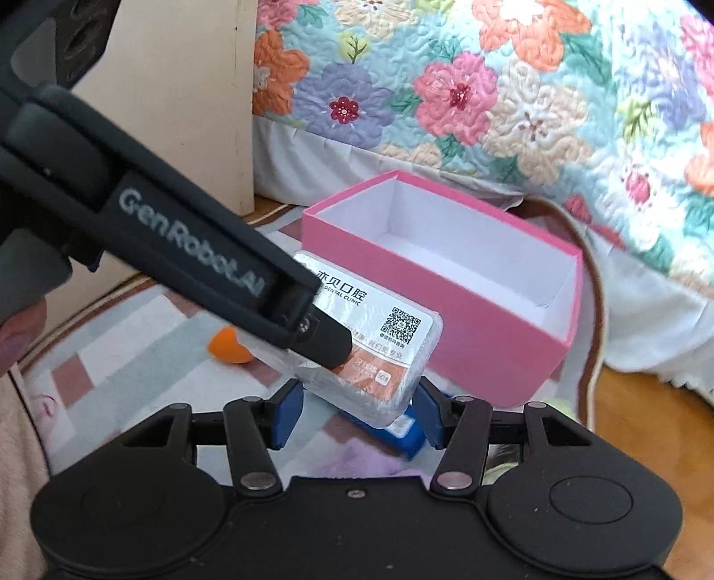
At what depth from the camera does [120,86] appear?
0.781ft

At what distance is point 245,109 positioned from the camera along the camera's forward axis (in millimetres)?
413

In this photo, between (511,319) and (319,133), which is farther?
(319,133)

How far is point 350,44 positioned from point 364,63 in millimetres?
39

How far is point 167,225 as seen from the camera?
5.3 centimetres

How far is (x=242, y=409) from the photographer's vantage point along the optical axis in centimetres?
8.8

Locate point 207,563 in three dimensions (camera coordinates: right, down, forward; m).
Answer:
(-0.022, 0.038, 0.035)

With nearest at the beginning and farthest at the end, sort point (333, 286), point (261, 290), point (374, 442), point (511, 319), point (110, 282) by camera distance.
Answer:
1. point (261, 290)
2. point (333, 286)
3. point (511, 319)
4. point (374, 442)
5. point (110, 282)

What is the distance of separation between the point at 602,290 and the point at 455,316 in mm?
249

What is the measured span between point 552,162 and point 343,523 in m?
0.448

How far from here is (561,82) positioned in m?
0.267

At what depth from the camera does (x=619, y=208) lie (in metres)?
0.299

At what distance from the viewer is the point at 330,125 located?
0.478 m

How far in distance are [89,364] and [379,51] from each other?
58.8cm

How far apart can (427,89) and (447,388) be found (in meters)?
0.447

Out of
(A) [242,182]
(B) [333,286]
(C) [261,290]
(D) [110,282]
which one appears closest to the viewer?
(C) [261,290]

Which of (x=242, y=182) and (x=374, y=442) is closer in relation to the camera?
(x=374, y=442)

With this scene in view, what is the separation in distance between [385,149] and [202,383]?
43.2cm

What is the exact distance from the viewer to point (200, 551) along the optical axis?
3.7 centimetres

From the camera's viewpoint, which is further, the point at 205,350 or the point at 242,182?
the point at 242,182

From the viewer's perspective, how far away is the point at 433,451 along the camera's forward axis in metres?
0.271

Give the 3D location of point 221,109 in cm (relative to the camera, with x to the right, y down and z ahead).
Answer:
(-19.0, -28.1, 37.9)

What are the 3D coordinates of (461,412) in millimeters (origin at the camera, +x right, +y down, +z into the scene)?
(33, 32, 96)
